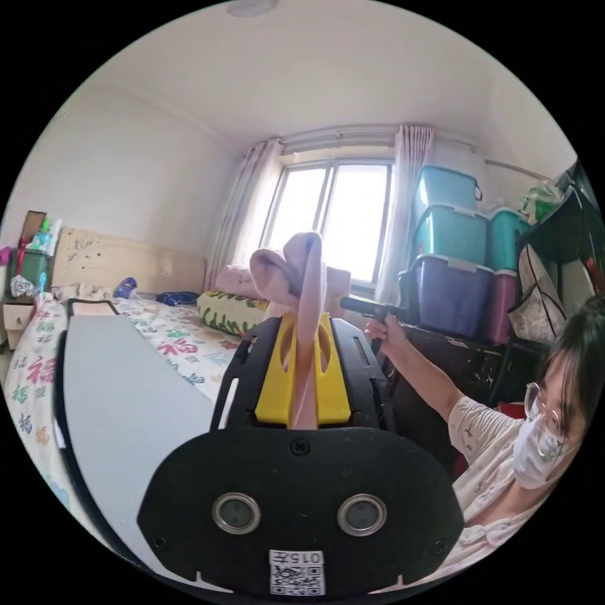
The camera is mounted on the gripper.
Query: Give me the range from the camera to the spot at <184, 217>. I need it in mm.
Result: 2032 mm
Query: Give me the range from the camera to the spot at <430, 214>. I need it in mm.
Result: 817 mm
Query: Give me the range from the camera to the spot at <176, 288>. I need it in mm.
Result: 2156 mm
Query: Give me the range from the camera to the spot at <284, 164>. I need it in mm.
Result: 2228 mm
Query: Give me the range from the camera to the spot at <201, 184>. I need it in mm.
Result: 2065 mm
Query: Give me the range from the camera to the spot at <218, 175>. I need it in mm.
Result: 2236 mm
